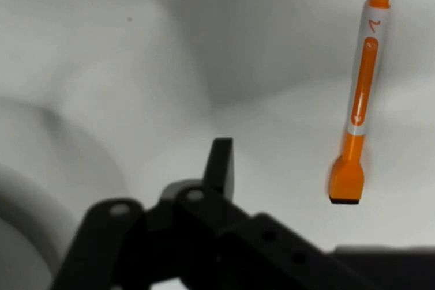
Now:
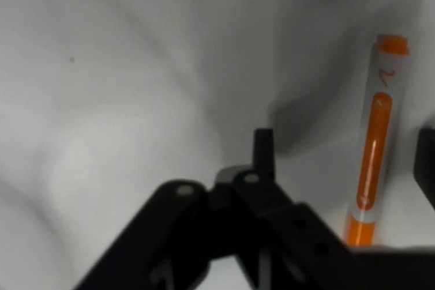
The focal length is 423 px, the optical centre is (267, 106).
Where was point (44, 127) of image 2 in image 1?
[103, 74]
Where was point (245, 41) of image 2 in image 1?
[266, 0]
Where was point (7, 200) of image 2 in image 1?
[70, 136]
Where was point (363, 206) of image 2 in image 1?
[356, 123]
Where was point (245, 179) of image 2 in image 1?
on the gripper
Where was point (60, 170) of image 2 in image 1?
[116, 108]
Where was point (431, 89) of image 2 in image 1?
[402, 34]
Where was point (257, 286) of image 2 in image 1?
on the gripper
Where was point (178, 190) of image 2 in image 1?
on the gripper
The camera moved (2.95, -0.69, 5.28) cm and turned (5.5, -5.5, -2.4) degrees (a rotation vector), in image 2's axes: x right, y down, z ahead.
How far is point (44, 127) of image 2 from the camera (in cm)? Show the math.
Same point in image 1: (103, 74)
Lens distortion: small
Without the rotation = (103, 74) rotated by (-5.5, 5.5, 2.4) degrees = (149, 109)
Parallax in x = 149 - 44 = 105 px
Pixels from centre = 149 - 267 = -118 px
Depth = (focal length * move right - pixels from centre * move ahead) / parallax = (423 * 2.95 - (-118) * 5.28) / 105 = (1247.85 - (-623.04)) / 105 = 1870.89 / 105 = 17.8 cm
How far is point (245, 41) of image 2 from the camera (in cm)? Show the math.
Same point in image 1: (266, 0)
Lens distortion: small
Without the rotation = (266, 0) rotated by (-5.5, 5.5, 2.4) degrees = (310, 43)
Parallax in x = 310 - 245 = 65 px
Pixels from centre = 310 - 267 = 43 px
Depth = (focal length * move right - pixels from centre * move ahead) / parallax = (423 * 2.95 - 43 * 5.28) / 65 = (1247.85 - 227.04) / 65 = 1020.81 / 65 = 15.7 cm
